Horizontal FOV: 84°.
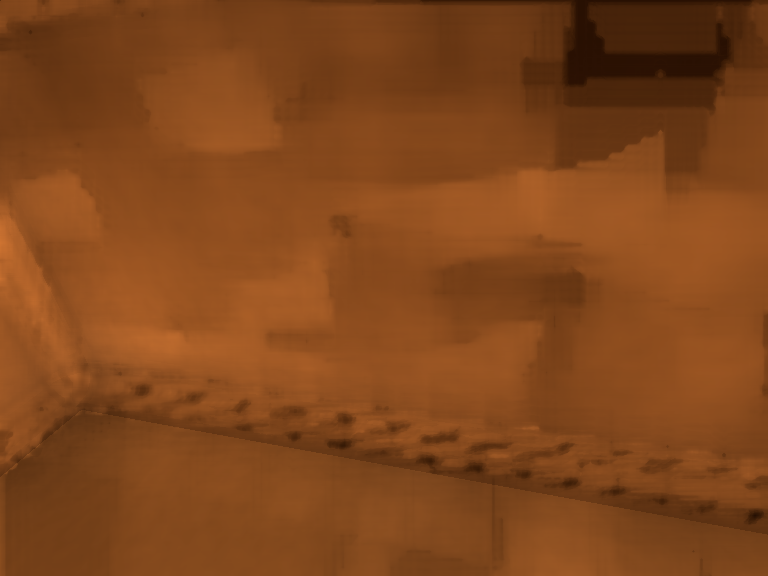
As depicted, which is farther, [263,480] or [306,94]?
[263,480]

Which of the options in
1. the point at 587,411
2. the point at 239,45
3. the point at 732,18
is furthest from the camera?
the point at 587,411

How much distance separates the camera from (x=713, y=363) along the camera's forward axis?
96 mm

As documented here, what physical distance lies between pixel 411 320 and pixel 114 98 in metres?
0.093

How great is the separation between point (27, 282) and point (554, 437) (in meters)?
0.175

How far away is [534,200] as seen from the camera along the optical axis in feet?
0.294

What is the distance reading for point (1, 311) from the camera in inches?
5.55

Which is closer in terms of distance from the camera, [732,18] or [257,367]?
[732,18]

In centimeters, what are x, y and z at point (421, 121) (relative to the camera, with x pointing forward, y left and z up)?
(8.8, -0.8, 3.5)

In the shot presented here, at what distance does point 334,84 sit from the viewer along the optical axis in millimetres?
89

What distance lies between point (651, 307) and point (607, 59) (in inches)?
2.06

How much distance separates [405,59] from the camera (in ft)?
0.274

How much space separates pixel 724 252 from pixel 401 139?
69mm

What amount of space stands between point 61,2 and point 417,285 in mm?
104

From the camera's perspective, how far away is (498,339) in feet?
0.356

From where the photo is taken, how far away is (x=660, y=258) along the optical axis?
0.088 metres

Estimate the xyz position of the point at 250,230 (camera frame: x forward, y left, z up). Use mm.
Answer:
(113, 35, 15)

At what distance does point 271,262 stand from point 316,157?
33 mm

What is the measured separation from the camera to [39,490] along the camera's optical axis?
12.7 cm

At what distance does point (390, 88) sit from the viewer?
0.087 m

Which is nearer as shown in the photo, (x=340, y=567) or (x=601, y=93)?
(x=601, y=93)

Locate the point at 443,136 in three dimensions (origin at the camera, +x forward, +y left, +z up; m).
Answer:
(0.089, -0.012, 0.032)

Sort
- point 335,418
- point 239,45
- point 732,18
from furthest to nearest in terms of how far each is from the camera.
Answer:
point 335,418, point 239,45, point 732,18
